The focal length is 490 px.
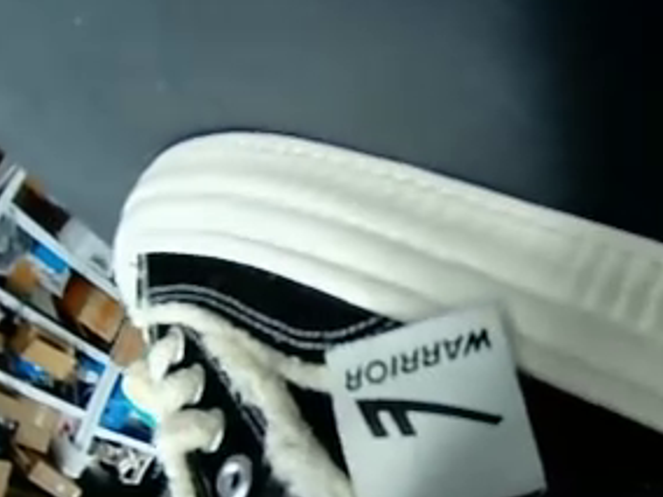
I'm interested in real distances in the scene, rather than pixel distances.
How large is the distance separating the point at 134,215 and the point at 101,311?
291.3cm

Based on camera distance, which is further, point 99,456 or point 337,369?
point 99,456

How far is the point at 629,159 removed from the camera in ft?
0.23

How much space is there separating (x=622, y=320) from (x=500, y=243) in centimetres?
2.7

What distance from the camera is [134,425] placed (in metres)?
3.19

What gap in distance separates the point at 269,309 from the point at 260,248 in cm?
1.4

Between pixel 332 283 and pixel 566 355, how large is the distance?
0.05 m

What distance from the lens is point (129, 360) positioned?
2225 mm

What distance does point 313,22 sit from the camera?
0.289 ft

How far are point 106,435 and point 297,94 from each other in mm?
3436

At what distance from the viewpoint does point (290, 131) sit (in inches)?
5.00

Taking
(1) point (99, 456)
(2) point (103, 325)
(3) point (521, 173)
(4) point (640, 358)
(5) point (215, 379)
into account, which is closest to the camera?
(4) point (640, 358)

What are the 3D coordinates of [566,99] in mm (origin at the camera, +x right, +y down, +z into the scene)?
(35, -26, 70)

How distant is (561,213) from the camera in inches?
3.39

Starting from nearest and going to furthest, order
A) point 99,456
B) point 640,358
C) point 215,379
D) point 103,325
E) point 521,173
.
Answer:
point 640,358
point 521,173
point 215,379
point 103,325
point 99,456

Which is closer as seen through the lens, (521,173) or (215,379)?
(521,173)

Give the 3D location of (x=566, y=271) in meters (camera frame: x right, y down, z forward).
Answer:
(0.042, 0.003, 0.081)

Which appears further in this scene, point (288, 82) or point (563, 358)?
point (288, 82)

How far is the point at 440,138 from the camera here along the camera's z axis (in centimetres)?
9.8

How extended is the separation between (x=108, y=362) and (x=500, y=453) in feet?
10.44

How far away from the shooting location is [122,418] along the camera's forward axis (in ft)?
10.12

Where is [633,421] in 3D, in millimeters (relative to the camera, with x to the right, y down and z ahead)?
(51, 29, 68)

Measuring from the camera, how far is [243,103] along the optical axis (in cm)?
12.7
